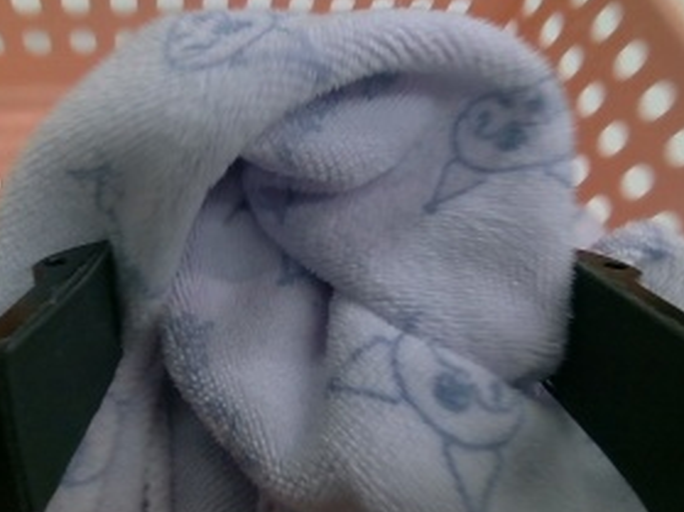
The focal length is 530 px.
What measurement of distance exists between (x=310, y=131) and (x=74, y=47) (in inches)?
5.77

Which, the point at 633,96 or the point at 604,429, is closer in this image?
the point at 604,429

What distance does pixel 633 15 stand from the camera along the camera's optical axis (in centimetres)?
16.2

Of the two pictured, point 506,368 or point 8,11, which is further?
point 8,11

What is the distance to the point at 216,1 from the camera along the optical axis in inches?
7.07

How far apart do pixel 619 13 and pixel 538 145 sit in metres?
0.11

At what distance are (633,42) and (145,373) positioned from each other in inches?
6.31

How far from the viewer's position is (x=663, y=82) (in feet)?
0.51

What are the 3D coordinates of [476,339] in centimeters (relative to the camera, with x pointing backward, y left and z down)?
(-8.4, -2.0, 1.3)

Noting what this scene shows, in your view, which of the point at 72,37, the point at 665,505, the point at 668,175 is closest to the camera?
the point at 665,505

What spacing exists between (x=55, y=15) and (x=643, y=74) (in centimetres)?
18.3

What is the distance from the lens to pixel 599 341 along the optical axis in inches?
3.33

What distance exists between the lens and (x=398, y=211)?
0.09m

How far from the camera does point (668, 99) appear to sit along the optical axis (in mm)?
154

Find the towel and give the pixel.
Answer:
(342, 138)

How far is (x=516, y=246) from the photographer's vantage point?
86 mm

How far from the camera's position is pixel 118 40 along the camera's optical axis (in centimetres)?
18.1

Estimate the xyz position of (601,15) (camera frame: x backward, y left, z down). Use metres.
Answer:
(-0.172, -0.078, -0.073)
